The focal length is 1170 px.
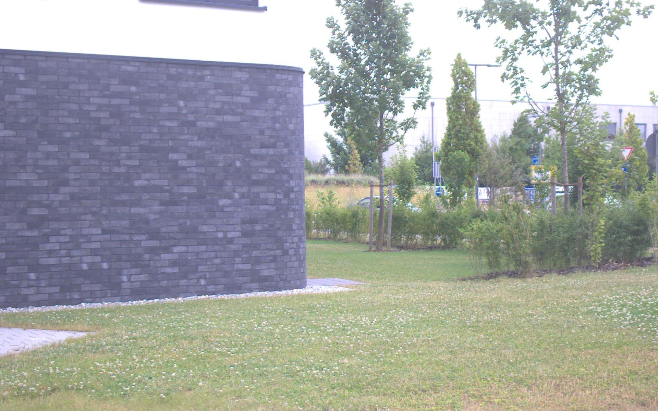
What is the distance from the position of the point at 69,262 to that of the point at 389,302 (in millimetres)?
3716

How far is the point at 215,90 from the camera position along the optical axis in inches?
572

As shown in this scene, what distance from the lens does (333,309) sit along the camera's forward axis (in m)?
12.9

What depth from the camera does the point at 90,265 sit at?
44.9ft

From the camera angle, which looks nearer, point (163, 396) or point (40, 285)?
point (163, 396)

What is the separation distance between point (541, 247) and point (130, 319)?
6595 mm

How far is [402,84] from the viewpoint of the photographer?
23.9 m

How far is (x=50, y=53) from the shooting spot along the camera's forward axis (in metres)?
13.4

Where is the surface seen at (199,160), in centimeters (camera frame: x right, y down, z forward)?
(-156, -50, 1441)

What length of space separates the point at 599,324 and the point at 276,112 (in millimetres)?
5669

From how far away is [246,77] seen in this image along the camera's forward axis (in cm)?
1475

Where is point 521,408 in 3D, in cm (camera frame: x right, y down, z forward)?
(122, 129, 736)

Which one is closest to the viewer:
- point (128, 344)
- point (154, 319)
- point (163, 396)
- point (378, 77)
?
point (163, 396)

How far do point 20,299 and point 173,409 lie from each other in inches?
244

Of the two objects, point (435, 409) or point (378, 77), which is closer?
point (435, 409)

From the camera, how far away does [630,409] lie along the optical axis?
23.9 feet

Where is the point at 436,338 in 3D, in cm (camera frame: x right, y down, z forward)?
(96, 120, 1034)

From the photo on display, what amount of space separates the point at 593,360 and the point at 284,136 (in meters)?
6.96

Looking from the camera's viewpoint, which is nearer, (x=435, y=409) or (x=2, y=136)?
(x=435, y=409)

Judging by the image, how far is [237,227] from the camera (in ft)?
48.2

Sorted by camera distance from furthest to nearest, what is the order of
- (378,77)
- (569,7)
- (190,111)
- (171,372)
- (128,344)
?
(378,77)
(569,7)
(190,111)
(128,344)
(171,372)

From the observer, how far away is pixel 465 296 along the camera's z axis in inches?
560

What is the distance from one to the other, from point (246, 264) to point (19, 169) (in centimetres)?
310
